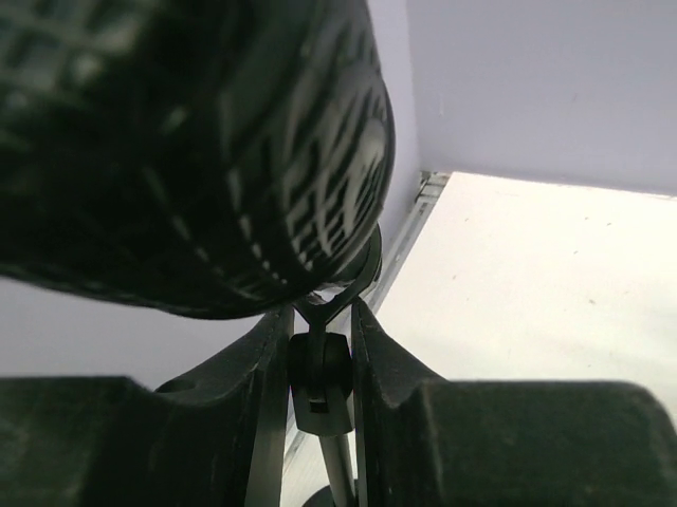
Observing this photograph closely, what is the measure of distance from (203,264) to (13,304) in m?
0.210

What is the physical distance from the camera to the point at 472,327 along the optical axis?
0.472 metres

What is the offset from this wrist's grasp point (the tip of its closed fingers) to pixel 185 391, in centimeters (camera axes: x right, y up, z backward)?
(-2.0, -0.4, 7.9)

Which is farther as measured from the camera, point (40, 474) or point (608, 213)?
point (608, 213)

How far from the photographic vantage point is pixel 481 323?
0.473m

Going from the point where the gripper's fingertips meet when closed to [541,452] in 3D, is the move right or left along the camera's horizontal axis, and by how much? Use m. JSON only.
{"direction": "right", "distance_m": 0.021}

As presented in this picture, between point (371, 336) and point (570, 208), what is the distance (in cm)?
56.2

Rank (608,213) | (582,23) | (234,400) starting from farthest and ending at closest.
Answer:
(608,213) > (582,23) > (234,400)

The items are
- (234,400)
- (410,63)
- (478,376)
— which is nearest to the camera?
(234,400)

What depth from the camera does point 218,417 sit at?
56 millimetres

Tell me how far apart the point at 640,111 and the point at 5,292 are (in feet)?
2.109

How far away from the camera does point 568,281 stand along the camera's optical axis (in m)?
0.489

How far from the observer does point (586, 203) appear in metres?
0.570

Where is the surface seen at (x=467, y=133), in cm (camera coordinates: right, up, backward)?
(19.2, 19.1, -63.0)

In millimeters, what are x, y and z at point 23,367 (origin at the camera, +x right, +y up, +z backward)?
(-173, -59, -223)

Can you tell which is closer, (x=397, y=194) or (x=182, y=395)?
(x=182, y=395)

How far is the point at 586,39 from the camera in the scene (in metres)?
0.475

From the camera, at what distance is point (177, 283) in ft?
0.217

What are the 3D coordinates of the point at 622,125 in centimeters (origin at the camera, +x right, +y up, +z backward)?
(35.8, 17.0, -52.1)

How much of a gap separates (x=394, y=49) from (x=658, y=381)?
0.478 m

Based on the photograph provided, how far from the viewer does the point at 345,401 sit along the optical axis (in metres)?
0.133

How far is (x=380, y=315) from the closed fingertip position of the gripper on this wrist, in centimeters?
36.8

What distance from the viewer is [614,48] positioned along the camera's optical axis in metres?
0.469

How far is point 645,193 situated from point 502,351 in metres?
0.329

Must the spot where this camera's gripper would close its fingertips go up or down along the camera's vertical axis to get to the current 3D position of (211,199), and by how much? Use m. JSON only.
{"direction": "up", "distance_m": 0.027}

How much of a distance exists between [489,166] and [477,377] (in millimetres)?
361
